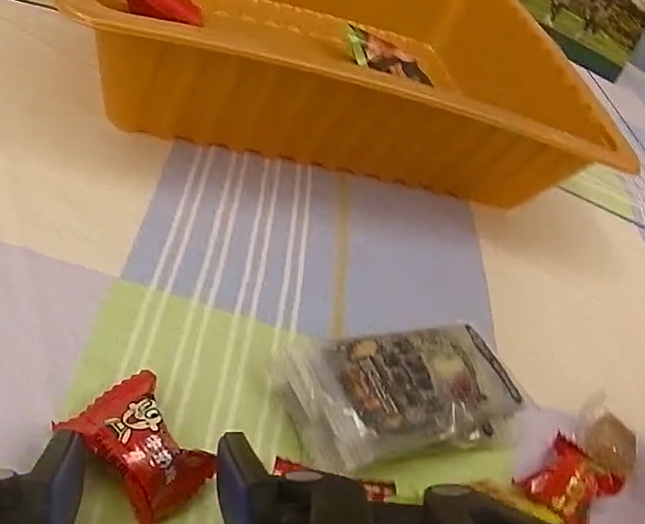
### Tell me the distance from the camera to the spot at <488, 408>. Roughly is fine.
21 cm

### Estimate the distance that separates the spot at <449, 375> and the spot at <446, 504>. Roughly is fine.
12 cm

### Camera-to-spot at <505, 431> range? Roughly is fine.
24 cm

### How much larger is the depth of the spot at <449, 375> than that of the spot at <446, 504>? Roughly is fine.
12 cm

### I'd like the distance from the camera to the spot at <203, 211>. Roughly is fine.
25 cm

### Camera distance of the spot at <168, 248>? Roughly is fine.
23 cm

### depth of the spot at <451, 412>
Roughly is fine.
20 cm

